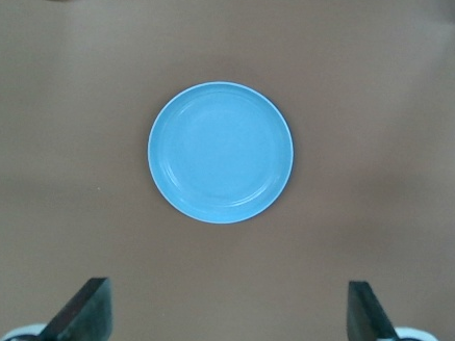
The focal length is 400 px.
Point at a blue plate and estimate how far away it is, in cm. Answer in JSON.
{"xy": [221, 150], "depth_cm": 57.4}
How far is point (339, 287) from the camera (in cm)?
61.6
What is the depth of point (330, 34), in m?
0.55
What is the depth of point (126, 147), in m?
0.58
